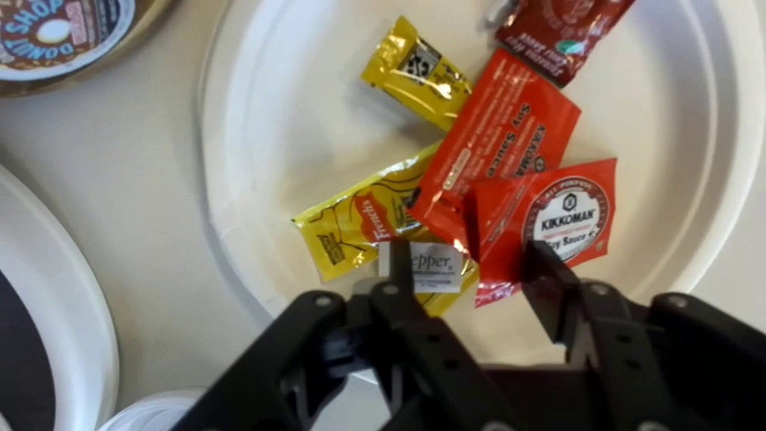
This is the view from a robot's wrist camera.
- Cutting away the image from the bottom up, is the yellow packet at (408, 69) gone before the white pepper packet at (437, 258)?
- no
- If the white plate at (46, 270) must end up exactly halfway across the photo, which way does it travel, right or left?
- right
